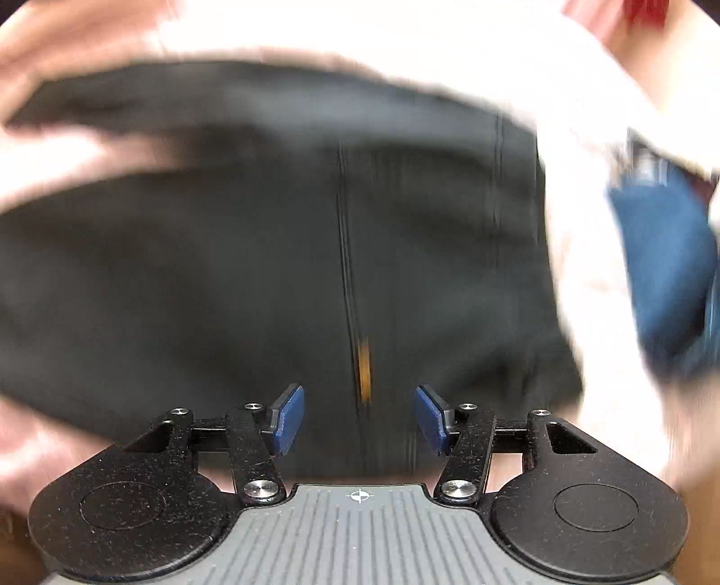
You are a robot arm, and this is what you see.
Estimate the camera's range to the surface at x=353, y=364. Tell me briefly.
Roughly 18.8cm.
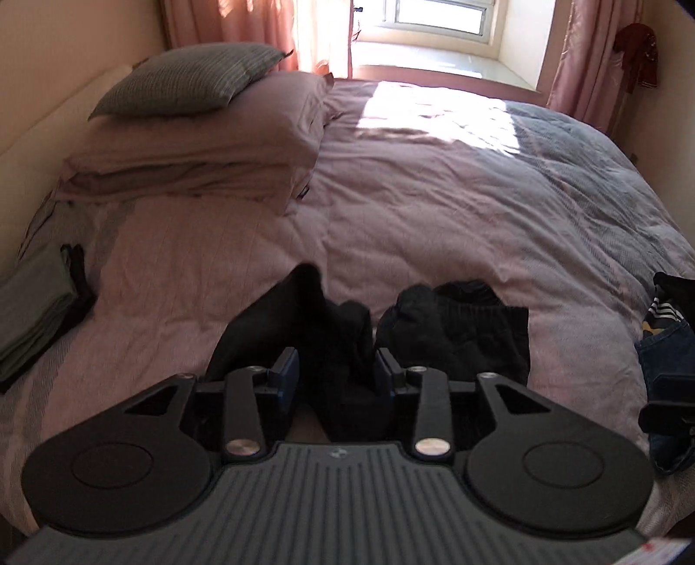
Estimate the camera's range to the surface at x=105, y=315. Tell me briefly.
Roughly 47.4cm.
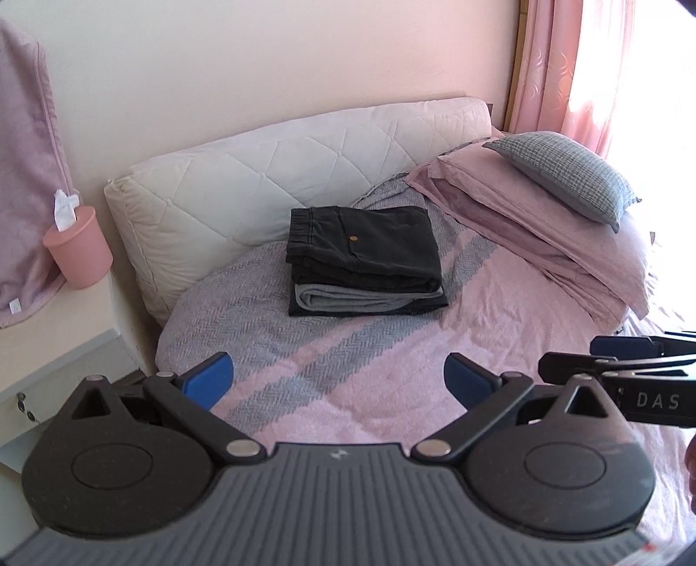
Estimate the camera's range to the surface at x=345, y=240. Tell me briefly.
Roughly 64.4cm.
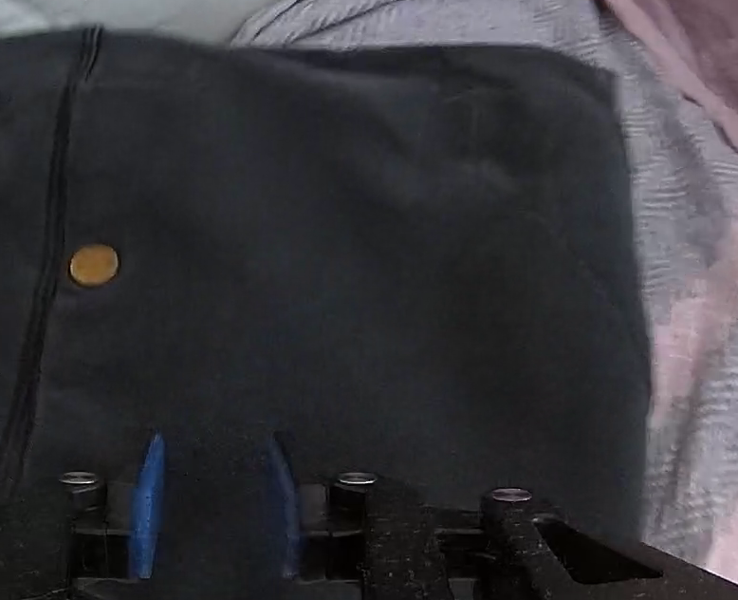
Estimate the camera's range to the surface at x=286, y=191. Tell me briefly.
Roughly 21.6cm.
